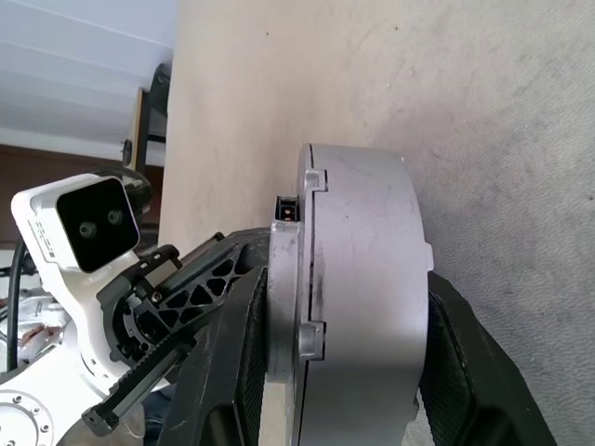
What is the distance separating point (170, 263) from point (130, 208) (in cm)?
4.6

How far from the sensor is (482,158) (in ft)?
0.346

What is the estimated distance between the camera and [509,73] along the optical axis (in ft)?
0.327

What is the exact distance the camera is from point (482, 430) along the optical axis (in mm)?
61

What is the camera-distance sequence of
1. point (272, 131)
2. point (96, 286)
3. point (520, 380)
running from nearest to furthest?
1. point (520, 380)
2. point (96, 286)
3. point (272, 131)

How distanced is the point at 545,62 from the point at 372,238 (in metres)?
0.067

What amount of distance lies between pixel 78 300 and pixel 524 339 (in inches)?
6.67

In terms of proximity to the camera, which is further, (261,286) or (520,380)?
(261,286)

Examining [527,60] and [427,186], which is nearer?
[527,60]

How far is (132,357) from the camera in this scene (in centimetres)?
16.4

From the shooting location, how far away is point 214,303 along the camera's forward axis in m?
0.144

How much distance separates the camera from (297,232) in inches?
3.36

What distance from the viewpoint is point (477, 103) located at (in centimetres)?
10.8

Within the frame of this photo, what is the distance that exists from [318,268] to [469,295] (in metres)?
0.059

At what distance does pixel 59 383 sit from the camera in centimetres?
20.3

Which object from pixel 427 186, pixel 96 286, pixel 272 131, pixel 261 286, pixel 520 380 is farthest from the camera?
pixel 272 131

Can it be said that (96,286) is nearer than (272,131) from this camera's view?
Yes

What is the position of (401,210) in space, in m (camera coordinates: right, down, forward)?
(0.024, -0.003, 0.081)

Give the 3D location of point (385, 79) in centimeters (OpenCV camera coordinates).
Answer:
(3.7, -5.8, 14.6)

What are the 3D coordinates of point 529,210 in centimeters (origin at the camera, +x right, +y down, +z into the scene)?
(6.1, -0.3, 9.4)

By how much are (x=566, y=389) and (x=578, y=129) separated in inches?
2.38

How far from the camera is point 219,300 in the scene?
0.143 m
